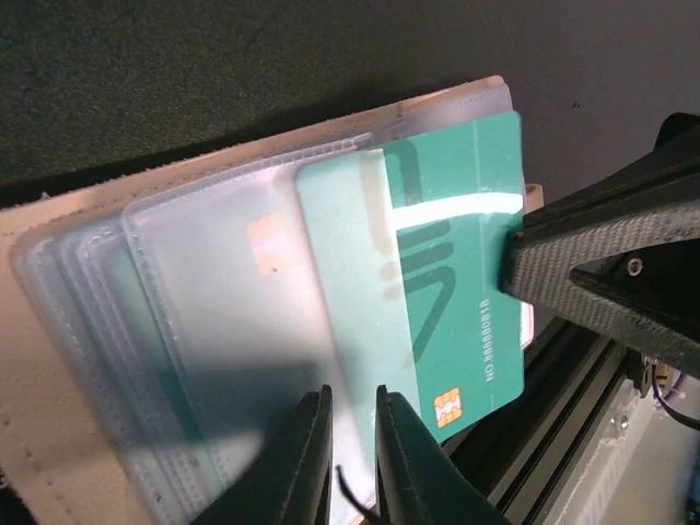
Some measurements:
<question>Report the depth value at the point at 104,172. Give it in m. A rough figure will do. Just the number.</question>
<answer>0.07</answer>
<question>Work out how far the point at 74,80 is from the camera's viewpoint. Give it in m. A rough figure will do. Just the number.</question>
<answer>0.07</answer>
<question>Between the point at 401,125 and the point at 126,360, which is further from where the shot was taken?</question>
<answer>point at 401,125</answer>
